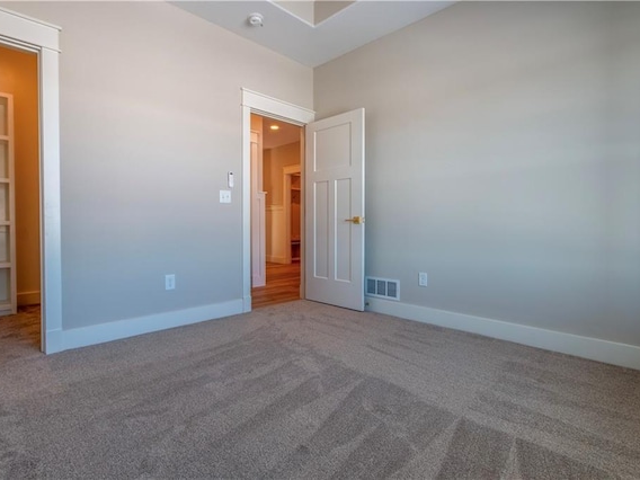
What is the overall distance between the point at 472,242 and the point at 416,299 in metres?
0.71

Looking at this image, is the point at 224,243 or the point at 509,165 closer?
the point at 509,165

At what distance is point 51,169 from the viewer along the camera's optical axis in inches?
81.3

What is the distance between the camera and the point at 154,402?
1.52m

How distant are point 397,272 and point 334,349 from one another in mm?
1168

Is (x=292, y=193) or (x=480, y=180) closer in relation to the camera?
(x=480, y=180)

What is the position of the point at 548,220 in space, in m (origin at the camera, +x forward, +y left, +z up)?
(2.30, -1.57, 0.14)

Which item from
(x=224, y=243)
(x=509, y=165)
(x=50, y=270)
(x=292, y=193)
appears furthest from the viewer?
(x=292, y=193)

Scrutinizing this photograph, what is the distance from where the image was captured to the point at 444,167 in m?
2.79

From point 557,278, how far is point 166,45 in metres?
3.41

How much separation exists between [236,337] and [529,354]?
2044 mm

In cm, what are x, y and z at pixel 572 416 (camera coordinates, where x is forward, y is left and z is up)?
(150, -113, -79)

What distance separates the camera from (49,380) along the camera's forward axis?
67.8 inches

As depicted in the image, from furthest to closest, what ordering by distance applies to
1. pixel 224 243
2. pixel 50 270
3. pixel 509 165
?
pixel 224 243 → pixel 509 165 → pixel 50 270

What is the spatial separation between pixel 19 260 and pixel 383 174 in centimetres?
389

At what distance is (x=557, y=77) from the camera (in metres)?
2.25

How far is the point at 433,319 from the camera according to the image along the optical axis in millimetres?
2866

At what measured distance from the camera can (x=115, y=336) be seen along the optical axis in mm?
2365

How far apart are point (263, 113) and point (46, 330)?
255cm

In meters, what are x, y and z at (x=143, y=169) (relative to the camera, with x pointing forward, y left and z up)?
(2.49, 1.38, 0.55)

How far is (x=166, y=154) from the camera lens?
2.61m

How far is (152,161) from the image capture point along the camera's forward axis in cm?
254

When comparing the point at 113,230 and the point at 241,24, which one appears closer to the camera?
the point at 113,230
